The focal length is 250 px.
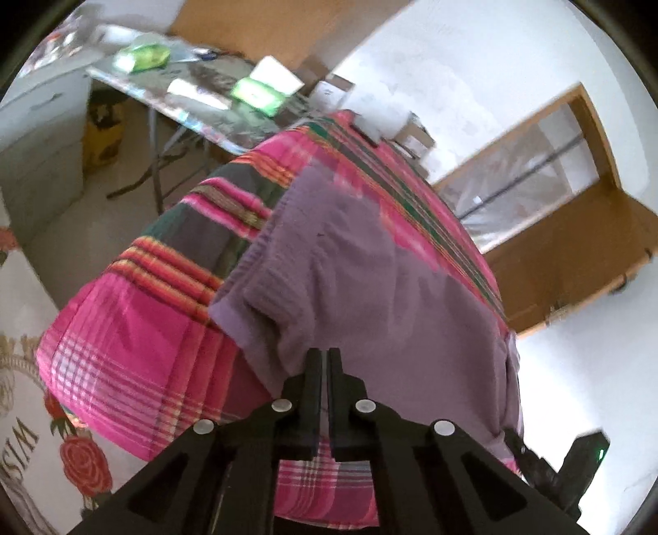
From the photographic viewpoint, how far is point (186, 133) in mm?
568

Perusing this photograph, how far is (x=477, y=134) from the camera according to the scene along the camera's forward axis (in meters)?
1.10

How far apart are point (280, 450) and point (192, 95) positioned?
0.61m

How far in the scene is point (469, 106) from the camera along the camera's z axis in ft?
3.28

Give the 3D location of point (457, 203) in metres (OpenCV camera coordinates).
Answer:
(1.043, -0.680, 1.729)

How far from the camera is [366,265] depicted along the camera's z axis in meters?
0.17

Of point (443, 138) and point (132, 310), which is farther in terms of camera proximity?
point (443, 138)

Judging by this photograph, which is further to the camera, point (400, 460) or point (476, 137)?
point (476, 137)

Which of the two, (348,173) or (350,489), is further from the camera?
(348,173)

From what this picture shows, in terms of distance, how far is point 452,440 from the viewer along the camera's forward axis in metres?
0.06

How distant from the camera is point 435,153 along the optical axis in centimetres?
128.8

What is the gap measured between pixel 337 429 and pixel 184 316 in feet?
0.31

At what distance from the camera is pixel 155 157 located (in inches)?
21.76

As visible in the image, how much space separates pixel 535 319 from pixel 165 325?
1.53m

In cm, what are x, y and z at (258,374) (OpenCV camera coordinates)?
(-3.5, 4.5, 12.2)

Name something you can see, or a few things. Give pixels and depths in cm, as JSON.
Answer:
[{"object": "ribbed cuff", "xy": [235, 317], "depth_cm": 11.4}, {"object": "plaid bedspread", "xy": [136, 350], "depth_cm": 9.1}, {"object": "cluttered folding table", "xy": [198, 107], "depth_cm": 36.5}, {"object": "purple garment", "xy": [370, 280], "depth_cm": 16.8}]

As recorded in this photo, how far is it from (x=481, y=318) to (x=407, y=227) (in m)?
0.17

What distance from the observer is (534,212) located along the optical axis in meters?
1.49
